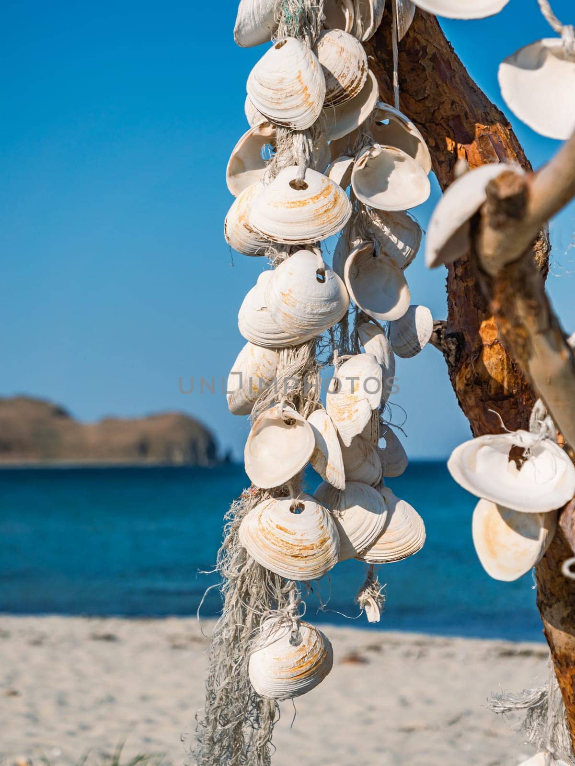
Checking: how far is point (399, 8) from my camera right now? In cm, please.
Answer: 110.2 cm.
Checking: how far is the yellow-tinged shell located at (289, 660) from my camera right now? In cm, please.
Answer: 105.0 cm.
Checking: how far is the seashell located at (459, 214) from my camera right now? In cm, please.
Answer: 67.7 cm.
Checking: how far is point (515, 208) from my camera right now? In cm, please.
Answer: 66.7 cm.
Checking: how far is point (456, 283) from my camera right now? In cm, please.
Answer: 115.6 cm.
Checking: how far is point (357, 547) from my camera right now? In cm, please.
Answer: 107.6 cm.
